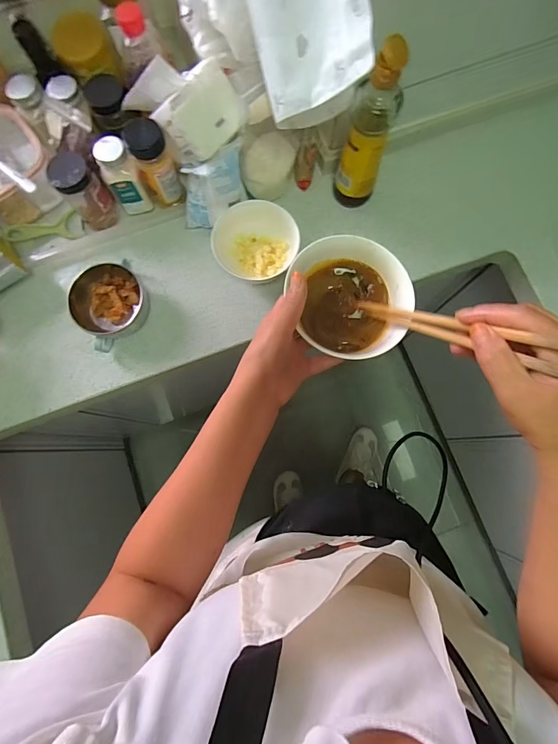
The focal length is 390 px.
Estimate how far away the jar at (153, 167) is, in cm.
58.3
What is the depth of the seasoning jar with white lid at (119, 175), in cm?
59.9
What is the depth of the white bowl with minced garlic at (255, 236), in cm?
60.4
